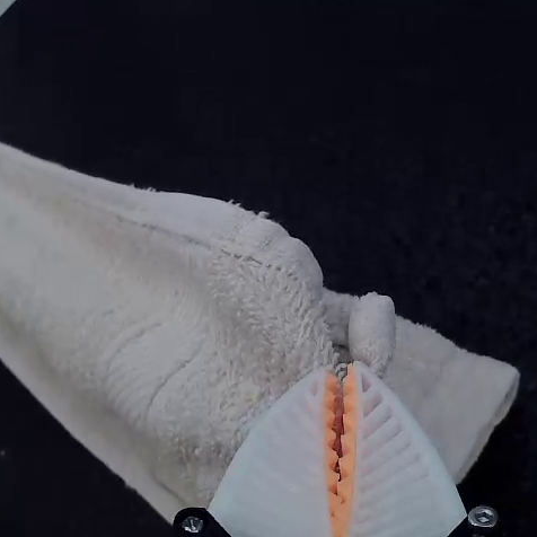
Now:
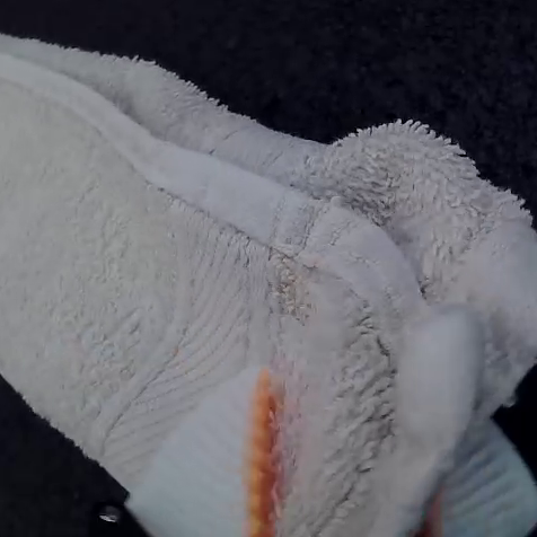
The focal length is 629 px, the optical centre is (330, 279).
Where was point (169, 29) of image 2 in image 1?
[230, 186]
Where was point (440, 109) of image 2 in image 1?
[408, 246]
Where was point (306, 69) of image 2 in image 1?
[325, 220]
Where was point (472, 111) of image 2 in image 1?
[428, 246]
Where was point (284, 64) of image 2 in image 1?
[311, 217]
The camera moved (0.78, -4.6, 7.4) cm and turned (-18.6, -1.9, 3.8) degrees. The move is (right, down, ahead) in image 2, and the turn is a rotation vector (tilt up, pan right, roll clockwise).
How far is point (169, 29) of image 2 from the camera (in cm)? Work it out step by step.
In image 1: (230, 186)
Lens distortion: too large to triangulate
Depth by eye ~ 16.7 cm
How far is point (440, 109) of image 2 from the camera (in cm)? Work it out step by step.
In image 1: (408, 246)
Lens distortion: too large to triangulate
Depth by eye ~ 12.8 cm
